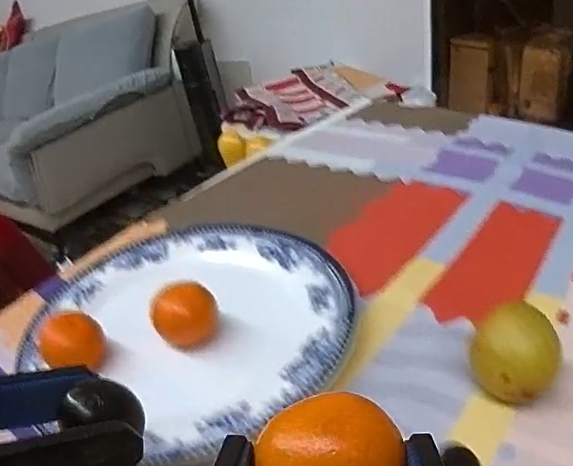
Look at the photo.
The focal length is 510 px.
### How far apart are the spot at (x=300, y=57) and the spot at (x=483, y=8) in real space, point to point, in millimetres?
About 803 millimetres, straight-line.

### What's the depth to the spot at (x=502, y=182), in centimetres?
Around 45.5 centimetres.

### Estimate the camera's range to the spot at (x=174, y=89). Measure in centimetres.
Estimated at 205.8 centimetres.

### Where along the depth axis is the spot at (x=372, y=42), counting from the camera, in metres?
I'd estimate 1.662 metres.

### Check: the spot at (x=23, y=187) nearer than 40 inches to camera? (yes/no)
No.

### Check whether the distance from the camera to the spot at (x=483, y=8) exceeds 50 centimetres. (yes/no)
Yes.

